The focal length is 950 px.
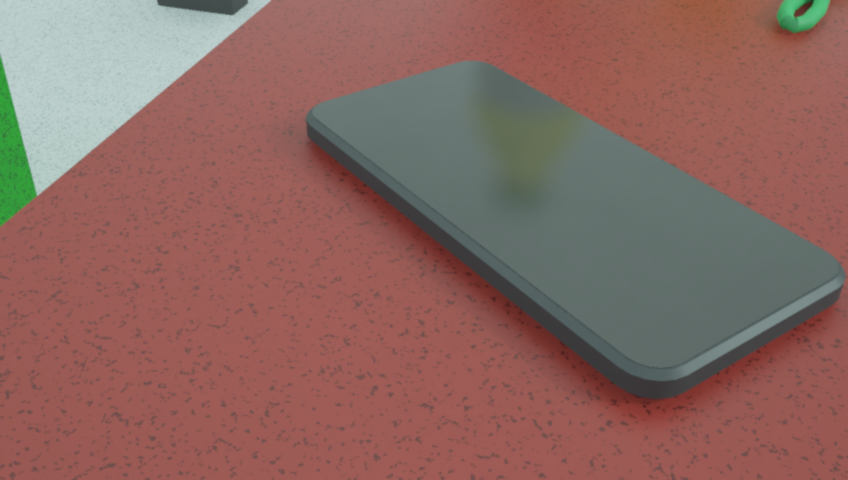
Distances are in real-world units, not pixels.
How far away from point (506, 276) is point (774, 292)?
0.060 m

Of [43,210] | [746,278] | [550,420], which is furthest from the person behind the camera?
[43,210]

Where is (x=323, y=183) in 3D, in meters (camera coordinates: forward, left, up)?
(0.264, 0.028, 0.016)

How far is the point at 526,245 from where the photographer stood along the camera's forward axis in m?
0.226

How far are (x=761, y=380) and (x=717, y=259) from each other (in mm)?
33

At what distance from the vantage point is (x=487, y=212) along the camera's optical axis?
0.238 meters

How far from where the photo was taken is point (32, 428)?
0.187m

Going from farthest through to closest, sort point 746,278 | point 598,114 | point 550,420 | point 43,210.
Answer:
1. point 598,114
2. point 43,210
3. point 746,278
4. point 550,420

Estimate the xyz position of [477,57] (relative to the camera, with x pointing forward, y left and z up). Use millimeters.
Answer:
(335, -19, 64)

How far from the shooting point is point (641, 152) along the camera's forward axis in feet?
0.866

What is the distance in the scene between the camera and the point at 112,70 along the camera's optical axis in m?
2.138

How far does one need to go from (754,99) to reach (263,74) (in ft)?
0.536

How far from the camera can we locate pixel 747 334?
0.663 ft

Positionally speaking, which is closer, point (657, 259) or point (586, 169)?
point (657, 259)

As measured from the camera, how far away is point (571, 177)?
9.94 inches

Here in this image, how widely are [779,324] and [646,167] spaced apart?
0.065 m

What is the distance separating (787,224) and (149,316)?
0.537 feet

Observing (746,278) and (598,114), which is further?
(598,114)

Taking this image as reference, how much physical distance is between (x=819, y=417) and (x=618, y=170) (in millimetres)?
88

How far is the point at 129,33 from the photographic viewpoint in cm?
231.1

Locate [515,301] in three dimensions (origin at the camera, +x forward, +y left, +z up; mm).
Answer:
(218, -21, -14)

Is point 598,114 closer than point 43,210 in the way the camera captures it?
No

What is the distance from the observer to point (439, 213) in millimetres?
237
